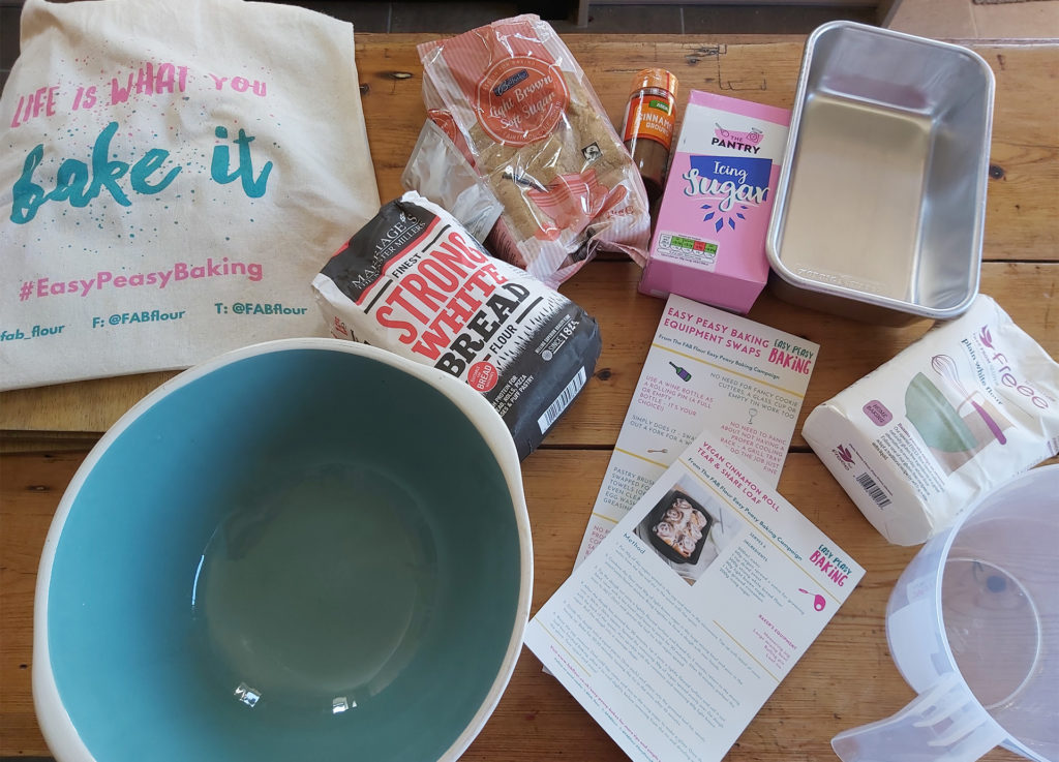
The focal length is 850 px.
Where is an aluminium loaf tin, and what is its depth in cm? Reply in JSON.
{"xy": [882, 178], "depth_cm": 63.0}
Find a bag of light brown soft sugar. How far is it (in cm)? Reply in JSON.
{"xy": [537, 146], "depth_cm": 58.5}
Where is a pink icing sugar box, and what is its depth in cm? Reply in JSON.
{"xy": [718, 205], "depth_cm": 57.5}
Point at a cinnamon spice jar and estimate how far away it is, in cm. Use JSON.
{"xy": [652, 126], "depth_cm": 59.7}
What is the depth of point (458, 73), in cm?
60.1
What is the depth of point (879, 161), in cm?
63.6
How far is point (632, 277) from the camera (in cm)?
59.6
